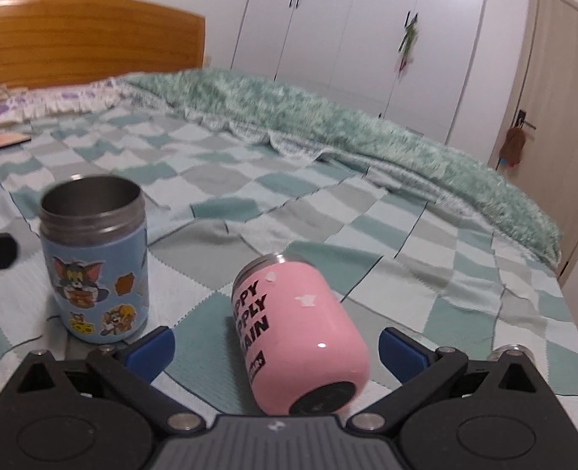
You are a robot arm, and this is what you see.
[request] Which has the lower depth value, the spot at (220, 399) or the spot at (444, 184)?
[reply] The spot at (220, 399).
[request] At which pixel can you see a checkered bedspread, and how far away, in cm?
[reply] (319, 212), 55.5 centimeters
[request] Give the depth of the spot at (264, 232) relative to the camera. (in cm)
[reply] Approx. 43.4 centimeters.
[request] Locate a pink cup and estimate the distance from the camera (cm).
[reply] (298, 335), 18.1 centimeters
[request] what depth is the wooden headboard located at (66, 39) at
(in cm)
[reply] Approx. 99.8 centimeters.
